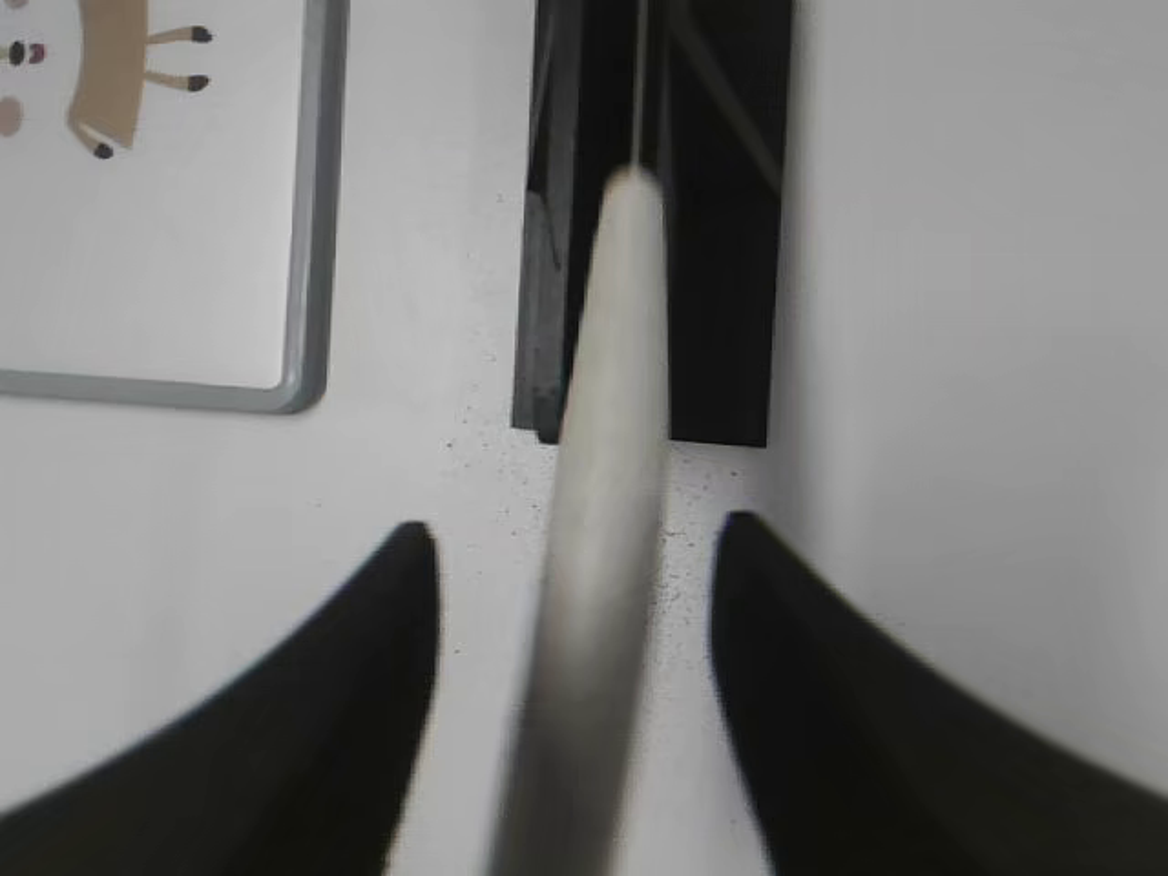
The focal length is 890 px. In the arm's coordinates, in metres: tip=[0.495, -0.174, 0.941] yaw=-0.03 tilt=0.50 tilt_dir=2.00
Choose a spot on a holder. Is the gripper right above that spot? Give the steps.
Holder: at (721, 219)
Going straight down, the gripper lands at: (690, 496)
Error right in the picture: about 0.011 m
Error up in the picture: about 0.083 m
Picture right, in the arm's axes = (cos(yaw), sin(yaw)) = (cos(-0.03), sin(-0.03)) = (1.000, -0.030)
Picture up, in the arm's axes = (-sin(yaw), cos(yaw)) = (0.030, 1.000)
Move = error right * picture right + error up * picture up = 0.011 * (1.000, -0.030) + 0.083 * (0.030, 1.000) = (0.013, 0.083) m
Target = tip + move = (0.495, -0.174) + (0.013, 0.083) = (0.508, -0.091) m
Length of the move = sqrt(0.013^2 + 0.083^2) = 0.084 m
Lined up (within 0.02 m)? 0.084 >= 0.02, so no
